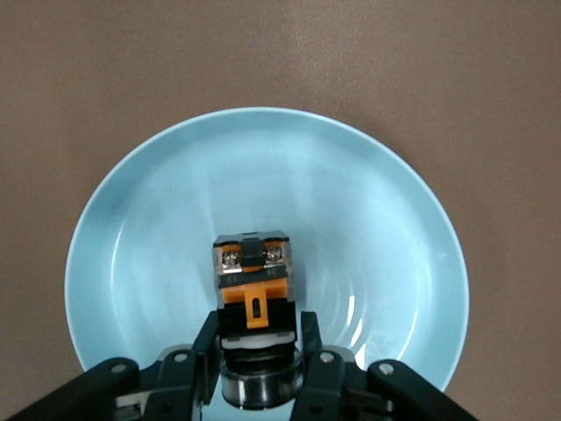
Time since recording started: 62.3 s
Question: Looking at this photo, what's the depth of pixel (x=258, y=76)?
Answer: 15.6 cm

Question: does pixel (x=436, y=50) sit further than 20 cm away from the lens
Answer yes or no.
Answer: no

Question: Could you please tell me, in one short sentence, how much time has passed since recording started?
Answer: 62.3 seconds have passed since recording started.

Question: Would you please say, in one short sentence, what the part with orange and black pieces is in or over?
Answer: The part is in or just over a light blue round dish.

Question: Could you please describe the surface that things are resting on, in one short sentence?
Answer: It is a plain brown surface.

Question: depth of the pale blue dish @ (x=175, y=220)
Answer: 16.7 cm

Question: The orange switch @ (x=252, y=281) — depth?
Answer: 13.2 cm

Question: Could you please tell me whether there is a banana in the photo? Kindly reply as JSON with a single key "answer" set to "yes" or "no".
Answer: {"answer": "no"}

